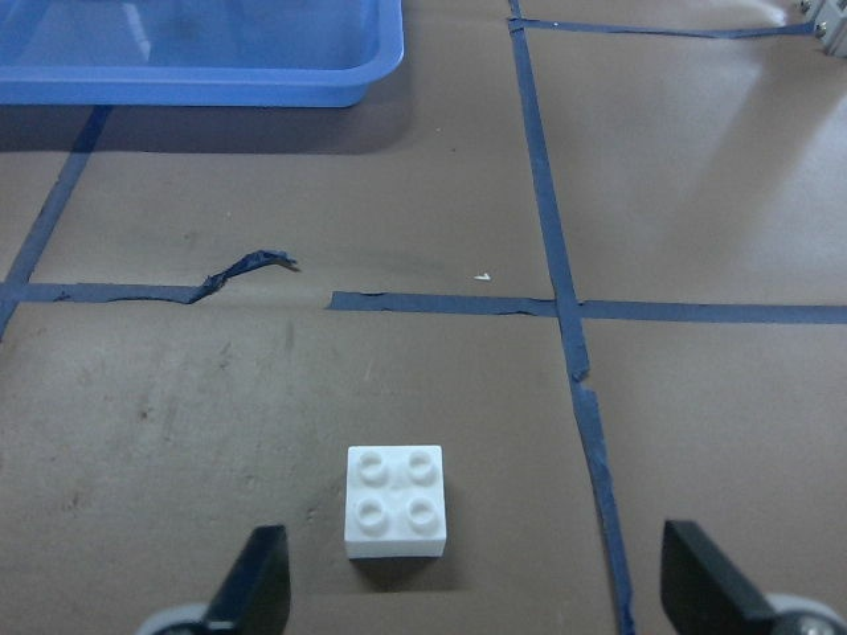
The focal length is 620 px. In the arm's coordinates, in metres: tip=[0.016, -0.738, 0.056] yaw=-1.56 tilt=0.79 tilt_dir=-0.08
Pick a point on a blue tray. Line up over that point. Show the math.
Blue tray: pixel (69, 52)
Going straight down, the gripper lands at: (451, 593)
Error right in the image ≈ -0.219 m
Error up in the image ≈ 0.299 m
Image right, in the arm's axes = (cos(yaw), sin(yaw)) = (cos(-1.56), sin(-1.56)) = (0.011, -1.000)
Image up, in the arm's axes = (-sin(yaw), cos(yaw)) = (1.000, 0.011)
Move = error right · image right + error up · image up = -0.219 · (0.011, -1.000) + 0.299 · (1.000, 0.011) = (0.297, 0.222) m
New position = tip + move = (0.016, -0.738) + (0.297, 0.222) = (0.313, -0.516) m
Length of the move = √(0.297² + 0.222²) = 0.371 m
Lined up before moving (within 0.02 m)? 0.371 ≥ 0.02, so no
